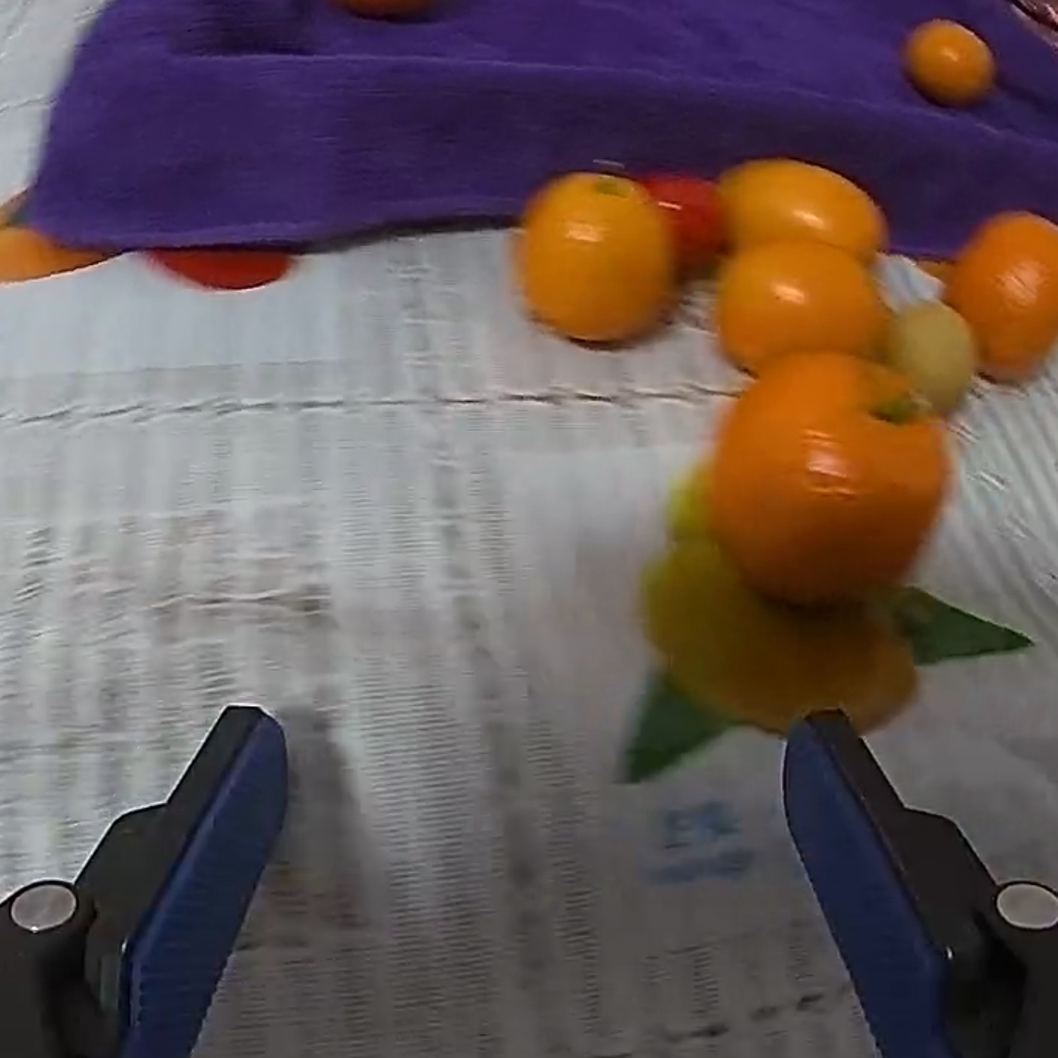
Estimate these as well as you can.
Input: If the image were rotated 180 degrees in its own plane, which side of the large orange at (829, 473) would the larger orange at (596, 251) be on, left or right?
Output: right
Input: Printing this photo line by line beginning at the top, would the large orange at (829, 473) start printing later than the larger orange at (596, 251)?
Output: yes
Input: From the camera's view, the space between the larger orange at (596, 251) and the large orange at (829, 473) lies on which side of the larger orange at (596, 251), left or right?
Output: right
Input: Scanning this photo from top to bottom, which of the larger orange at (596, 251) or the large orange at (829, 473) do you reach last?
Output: the large orange
